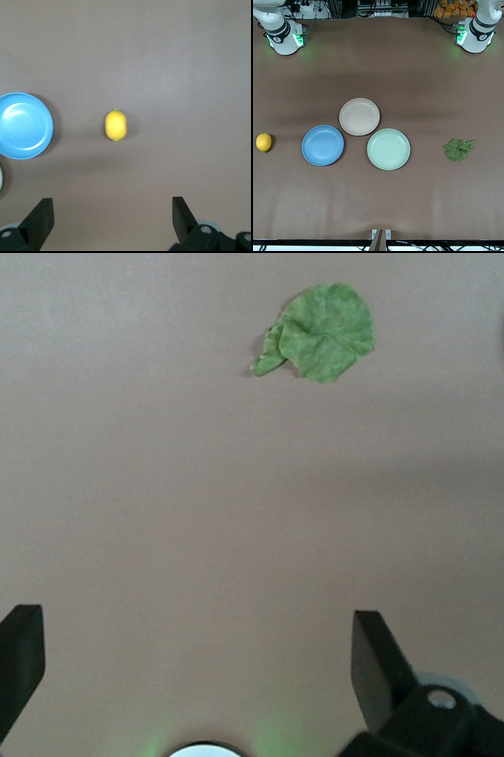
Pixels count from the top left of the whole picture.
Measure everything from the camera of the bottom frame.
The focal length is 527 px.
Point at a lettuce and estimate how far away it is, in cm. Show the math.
Location: (321, 333)
Edges: (285, 308), (340, 375)
Span in pixels = sqrt((340 - 285)^2 + (375 - 308)^2) = 87 px
Actual span: about 10.1 cm
Distance = focal length * actual span / span in pixels = 527 * 10.1 / 87 = 61.2 cm
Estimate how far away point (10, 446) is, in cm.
64.7
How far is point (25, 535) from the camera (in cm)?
66.9
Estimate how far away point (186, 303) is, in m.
0.610
